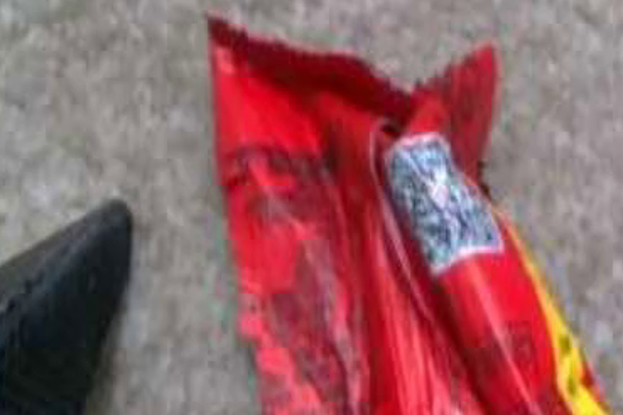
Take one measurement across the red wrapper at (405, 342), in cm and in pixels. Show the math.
Physical size ≈ 4.2 cm
Edges: (260, 398), (547, 288)
Size in the image = √((547 − 260)² + (398 − 288)²) = 307 px
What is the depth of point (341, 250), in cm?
11.8
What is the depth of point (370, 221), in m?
0.114
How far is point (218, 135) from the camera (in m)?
0.127
